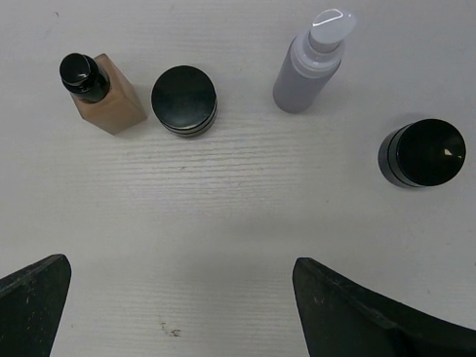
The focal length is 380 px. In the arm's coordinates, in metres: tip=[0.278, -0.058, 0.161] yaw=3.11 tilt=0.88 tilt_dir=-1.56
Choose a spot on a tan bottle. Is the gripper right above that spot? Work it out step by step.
Tan bottle: at (106, 101)
Going straight down, the gripper lands at: (199, 241)
Offset right in the picture ≈ -0.053 m
Offset up in the picture ≈ 0.088 m
Picture right, in the arm's axes = (cos(yaw), sin(yaw)) = (cos(3.11), sin(3.11)) = (-1.000, 0.032)
Picture up, in the arm's axes = (-sin(yaw), cos(yaw)) = (-0.032, -1.000)
Move = offset right × picture right + offset up × picture up = -0.053 × (-1.000, 0.032) + 0.088 × (-0.032, -1.000) = (0.050, -0.090) m
Target = tip + move = (0.278, -0.058) + (0.050, -0.090) = (0.328, -0.148) m
Distance to move = √(0.050² + (-0.090)²) = 0.103 m
Lined up (within 0.02 m)? 0.103 ≥ 0.02, so no
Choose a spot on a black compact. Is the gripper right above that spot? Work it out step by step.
Black compact: at (184, 101)
Going straight down, the gripper lands at: (199, 241)
Offset right in the picture ≈ -0.009 m
Offset up in the picture ≈ 0.097 m
Picture right, in the arm's axes = (cos(yaw), sin(yaw)) = (cos(3.11), sin(3.11)) = (-1.000, 0.032)
Picture up, in the arm's axes = (-sin(yaw), cos(yaw)) = (-0.032, -1.000)
Move = offset right × picture right + offset up × picture up = -0.009 × (-1.000, 0.032) + 0.097 × (-0.032, -1.000) = (0.006, -0.097) m
Target = tip + move = (0.278, -0.058) + (0.006, -0.097) = (0.284, -0.155) m
Distance to move = √(0.006² + (-0.097)²) = 0.097 m
Lined up (within 0.02 m)? 0.097 ≥ 0.02, so no
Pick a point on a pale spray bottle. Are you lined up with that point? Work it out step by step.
Pale spray bottle: at (314, 54)
Going straight down, the gripper lands at: (199, 241)
Offset right in the picture ≈ 0.064 m
Offset up in the picture ≈ 0.102 m
Picture right, in the arm's axes = (cos(yaw), sin(yaw)) = (cos(3.11), sin(3.11)) = (-1.000, 0.032)
Picture up, in the arm's axes = (-sin(yaw), cos(yaw)) = (-0.032, -1.000)
Move = offset right × picture right + offset up × picture up = 0.064 × (-1.000, 0.032) + 0.102 × (-0.032, -1.000) = (-0.067, -0.100) m
Target = tip + move = (0.278, -0.058) + (-0.067, -0.100) = (0.211, -0.158) m
Distance to move = √((-0.067)² + (-0.100)²) = 0.120 m
Lined up (within 0.02 m)? 0.120 ≥ 0.02, so no
